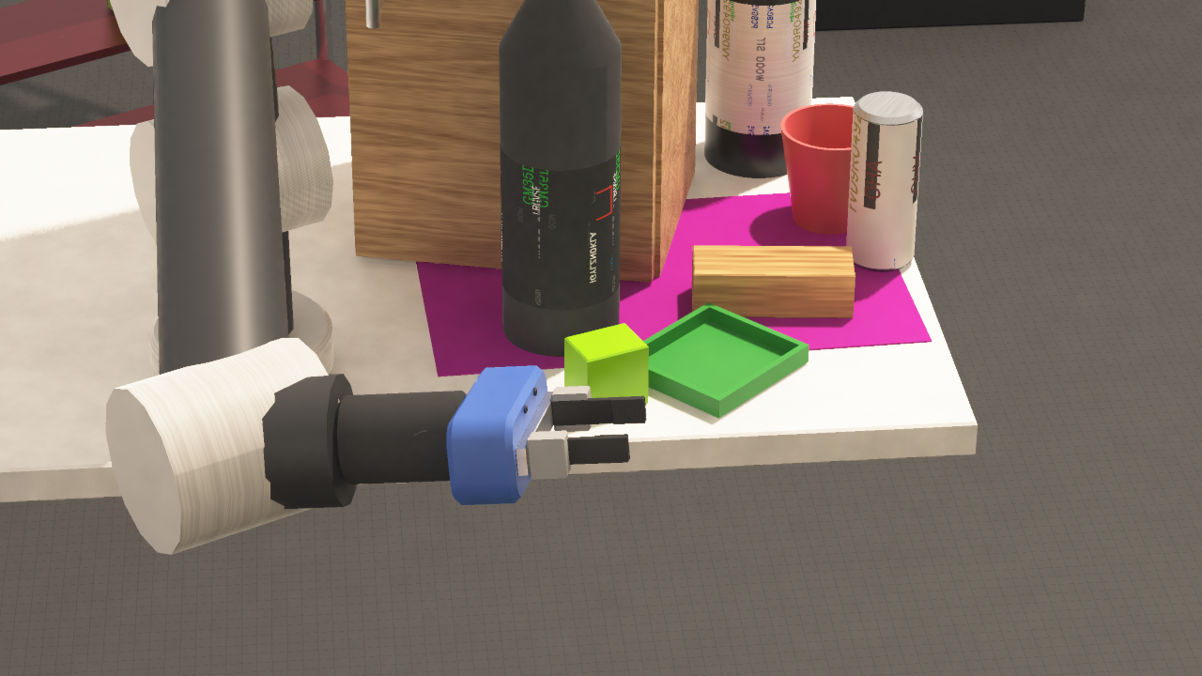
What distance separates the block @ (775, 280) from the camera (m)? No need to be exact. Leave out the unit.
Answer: 2.3
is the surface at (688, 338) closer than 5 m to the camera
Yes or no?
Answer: yes
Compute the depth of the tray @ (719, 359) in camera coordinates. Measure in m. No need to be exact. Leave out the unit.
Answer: 2.3
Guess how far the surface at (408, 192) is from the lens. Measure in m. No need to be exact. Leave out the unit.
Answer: 2.4
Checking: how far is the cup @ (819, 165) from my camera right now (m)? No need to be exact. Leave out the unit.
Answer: 2.4
